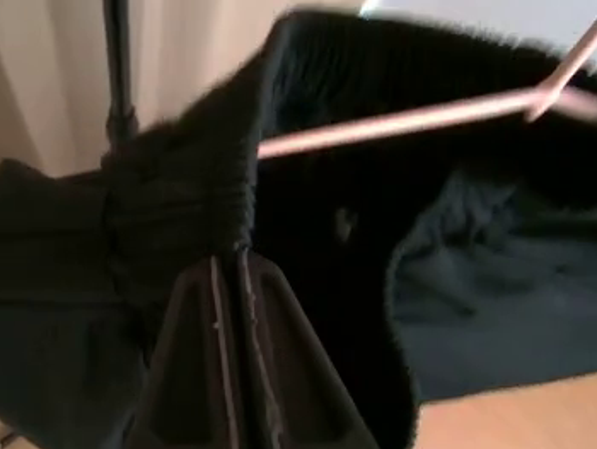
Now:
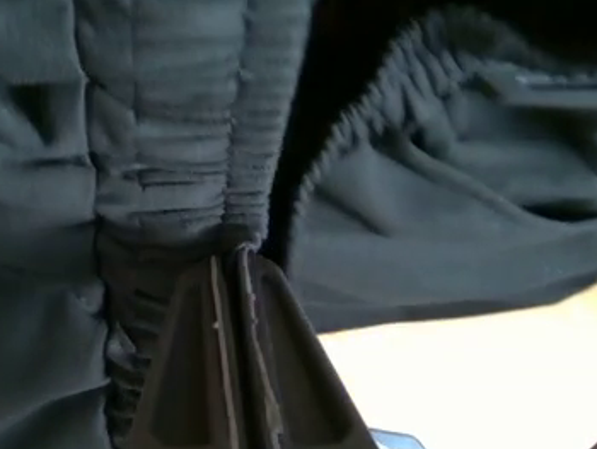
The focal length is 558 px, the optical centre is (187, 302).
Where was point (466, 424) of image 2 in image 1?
out of view
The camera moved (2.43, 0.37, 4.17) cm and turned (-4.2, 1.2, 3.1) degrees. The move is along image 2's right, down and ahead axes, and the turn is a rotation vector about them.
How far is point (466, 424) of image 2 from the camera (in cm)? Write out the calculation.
In image 1: out of view, so can't triangulate
Depth ≈ 132.1 cm
